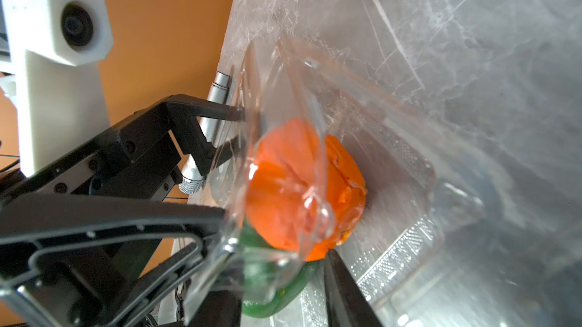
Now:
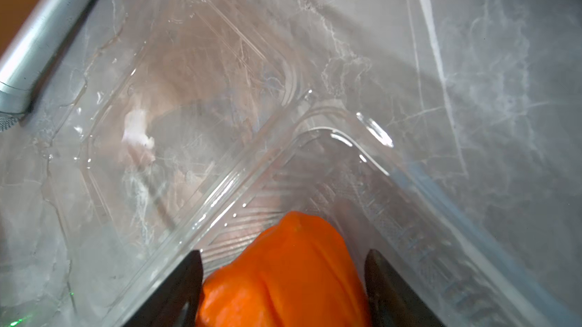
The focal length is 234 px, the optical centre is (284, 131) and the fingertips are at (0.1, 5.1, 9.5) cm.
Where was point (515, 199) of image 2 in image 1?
[464, 85]
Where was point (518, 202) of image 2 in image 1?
[467, 85]
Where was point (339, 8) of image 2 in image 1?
[327, 29]
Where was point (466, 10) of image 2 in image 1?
out of view
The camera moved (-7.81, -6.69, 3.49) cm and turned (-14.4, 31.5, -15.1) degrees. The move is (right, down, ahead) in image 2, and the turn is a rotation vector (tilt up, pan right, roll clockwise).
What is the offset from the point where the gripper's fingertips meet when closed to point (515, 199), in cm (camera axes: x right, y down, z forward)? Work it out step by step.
Match in image 1: (464, 85)
Lens distortion: small
Corrected for the turn = (464, 85) rotated by (14.4, -31.5, 15.1) degrees = (325, 63)
Parallax in x = 325 − 515 = -190 px
Pixels from centre = 325 − 284 = 41 px
Depth = (focal length × move right − pixels from centre × move ahead) ÷ parallax = (234 × (-7.81) − 41 × 3.49) ÷ (-190) = (-1827.54 − 143.09) ÷ (-190) = -1970.63 ÷ (-190) = 10.4 cm
Right of the camera = (x − centre x) × depth ÷ focal length = (515 − 284) × 10.4 ÷ 234 = 10.3 cm
Down from the camera = (y − centre y) × depth ÷ focal length = (199 − 131) × 10.4 ÷ 234 = 3.0 cm
From the fingertips = (right, down, depth) − fingertips = (10.3, 3.0, 10.4) − (0.1, 5.1, 9.5) = (10.2, -2.1, 0.9) cm
Between the fingers? no
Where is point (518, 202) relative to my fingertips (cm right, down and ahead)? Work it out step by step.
Match in image 1: (467, 85)
Lens distortion: small
Corrected for the turn = (467, 85) rotated by (14.4, -31.5, 15.1) degrees = (327, 64)
Parallax in x = 327 − 518 = -191 px
Pixels from centre = 327 − 284 = 43 px
Depth = (focal length × move right − pixels from centre × move ahead) ÷ parallax = (234 × (-7.81) − 43 × 3.49) ÷ (-191) = (-1827.54 − 150.07) ÷ (-191) = -1977.61 ÷ (-191) = 10.4 cm
Right of the camera ≈ 10.4 cm
Down from the camera ≈ 3.0 cm
From the fingertips = (right, down, depth) − fingertips = (10.4, 3.0, 10.4) − (0.1, 5.1, 9.5) = (10.3, -2.1, 0.9) cm
Between the fingers? no
